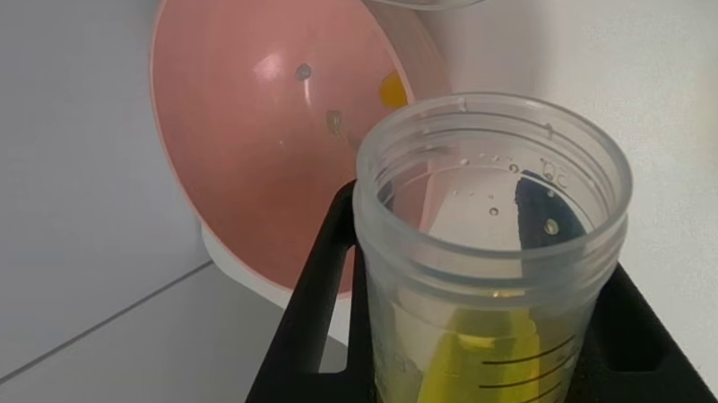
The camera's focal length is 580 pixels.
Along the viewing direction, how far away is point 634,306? 8.7 centimetres
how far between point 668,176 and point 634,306 17.0 centimetres
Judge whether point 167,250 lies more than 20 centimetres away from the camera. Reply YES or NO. YES
